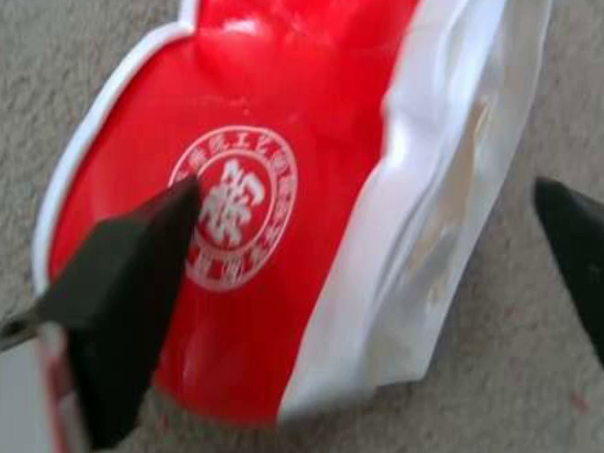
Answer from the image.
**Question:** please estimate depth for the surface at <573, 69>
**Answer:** Around 17 cm.

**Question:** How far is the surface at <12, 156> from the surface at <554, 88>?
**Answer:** Around 21 cm.

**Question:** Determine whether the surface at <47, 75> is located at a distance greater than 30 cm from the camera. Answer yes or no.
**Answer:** No.

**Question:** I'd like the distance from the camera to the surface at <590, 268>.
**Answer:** Around 10 cm.

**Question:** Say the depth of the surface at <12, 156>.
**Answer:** Around 18 cm.

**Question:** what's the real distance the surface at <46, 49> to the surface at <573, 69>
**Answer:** Around 22 cm.

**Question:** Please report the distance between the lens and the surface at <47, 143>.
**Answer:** Around 18 cm.

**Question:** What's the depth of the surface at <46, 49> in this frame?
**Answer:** Around 19 cm.

